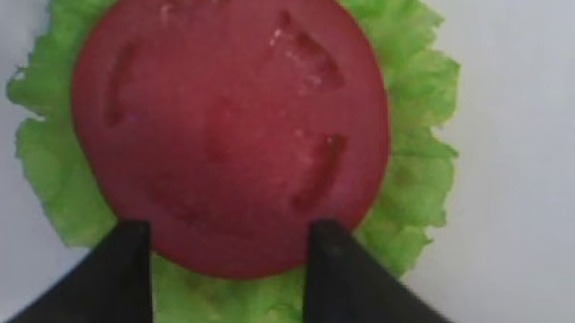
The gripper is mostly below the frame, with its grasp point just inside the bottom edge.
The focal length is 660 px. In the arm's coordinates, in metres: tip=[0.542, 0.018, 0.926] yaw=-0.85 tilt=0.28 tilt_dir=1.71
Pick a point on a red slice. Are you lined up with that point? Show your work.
Red slice: pixel (231, 117)
Spot straight below the gripper: (275, 218)
Offset right in the picture: about -0.012 m
Offset up in the picture: about 0.026 m
Picture right, in the arm's axes = (cos(yaw), sin(yaw)) = (cos(-0.85), sin(-0.85)) = (0.660, -0.751)
Picture up, in the arm's axes = (-sin(yaw), cos(yaw)) = (0.751, 0.660)
Move = offset right * picture right + offset up * picture up = -0.012 * (0.660, -0.751) + 0.026 * (0.751, 0.660) = (0.012, 0.026) m
Goal = tip + move = (0.542, 0.018) + (0.012, 0.026) = (0.554, 0.044) m
Length of the move = sqrt(0.012^2 + 0.026^2) = 0.029 m
Lined up (within 0.02 m)? 0.029 >= 0.02, so no
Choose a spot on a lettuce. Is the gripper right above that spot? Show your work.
Lettuce: pixel (243, 316)
Spot straight below the gripper: (275, 218)
Offset right in the picture: about -0.009 m
Offset up in the picture: about -0.030 m
Picture right, in the arm's axes = (cos(yaw), sin(yaw)) = (cos(-0.85), sin(-0.85)) = (0.660, -0.751)
Picture up, in the arm's axes = (-sin(yaw), cos(yaw)) = (0.751, 0.660)
Move = offset right * picture right + offset up * picture up = -0.009 * (0.660, -0.751) + (-0.030) * (0.751, 0.660) = (-0.028, -0.013) m
Goal = tip + move = (0.542, 0.018) + (-0.028, -0.013) = (0.514, 0.005) m
Length of the move = sqrt((-0.028)^2 + (-0.013)^2) = 0.031 m
Lined up (within 0.02 m)? 0.031 >= 0.02, so no
